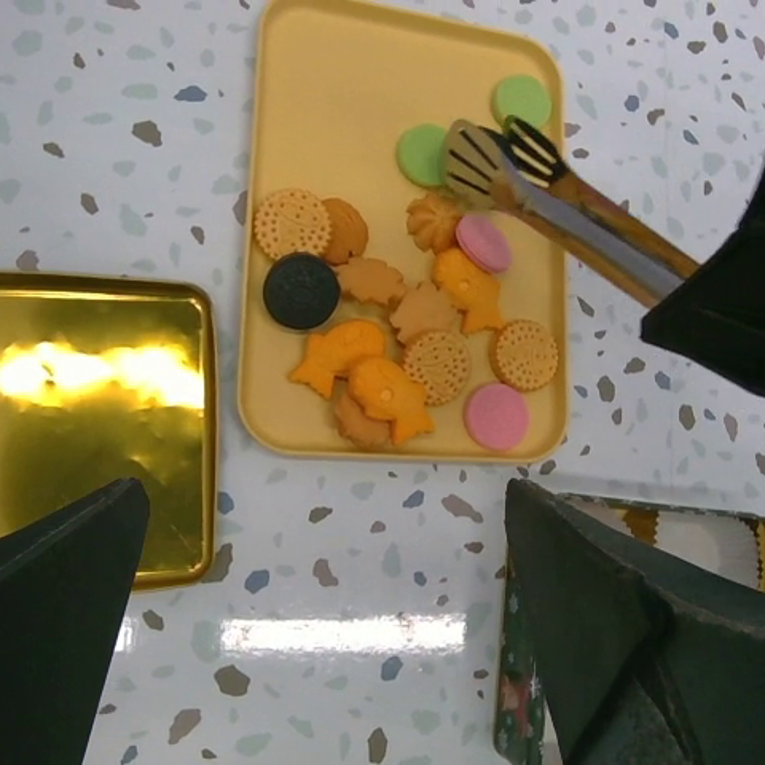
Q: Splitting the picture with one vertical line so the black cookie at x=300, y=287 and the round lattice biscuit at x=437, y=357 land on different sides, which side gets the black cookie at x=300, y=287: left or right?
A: left
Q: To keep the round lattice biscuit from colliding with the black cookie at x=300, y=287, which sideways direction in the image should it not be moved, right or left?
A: left
